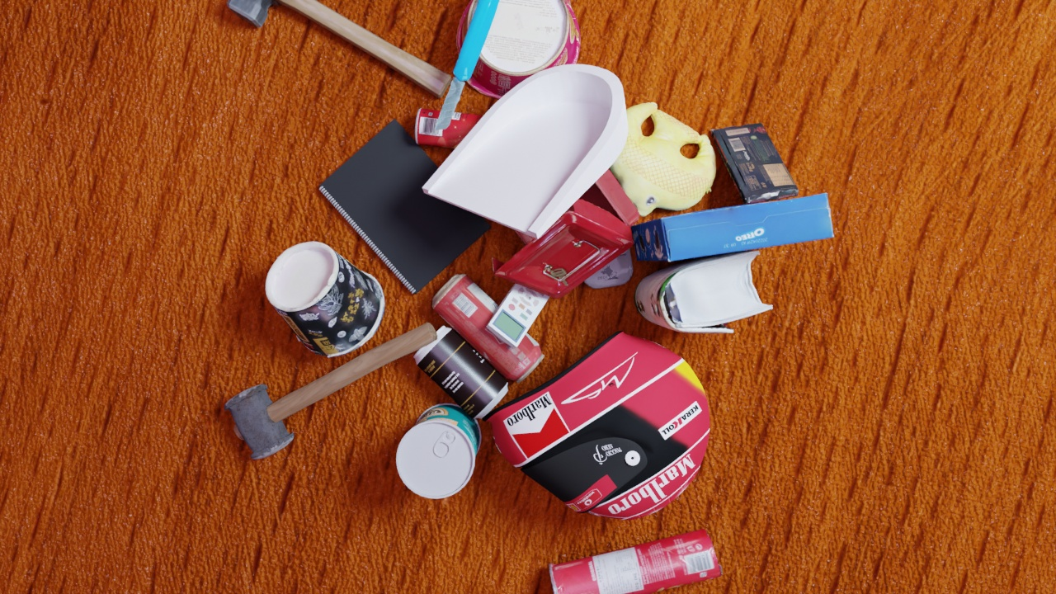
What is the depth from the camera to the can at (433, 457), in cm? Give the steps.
Opposite edges: (438, 404), (438, 499)
Real size across the view: about 12.9 cm
Apparent size = 499 - 404 = 95 px
Focal length: about 760 px
Depth = focal length * real size / apparent size = 760 * 12.9 / 95 = 103.2 cm
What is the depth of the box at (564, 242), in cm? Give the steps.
Opposite edges: (497, 275), (617, 182)
Real size across the view: about 20.5 cm
Apparent size = sqrt((617 - 497)^2 + (275 - 182)^2) = 152 px
Depth = focal length * real size / apparent size = 760 * 20.5 / 152 = 102.5 cm
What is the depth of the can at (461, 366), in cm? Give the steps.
Opposite edges: (430, 342), (495, 406)
Real size across the view: about 12.8 cm
Apparent size = sqrt((495 - 430)^2 + (406 - 342)^2) = 91 px
Depth = focal length * real size / apparent size = 760 * 12.8 / 91 = 106.9 cm
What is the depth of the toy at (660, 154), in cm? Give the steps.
Opposite edges: (647, 102), (647, 215)
Real size across the view: about 15.9 cm
Apparent size = 215 - 102 = 113 px
Depth = focal length * real size / apparent size = 760 * 15.9 / 113 = 106.9 cm
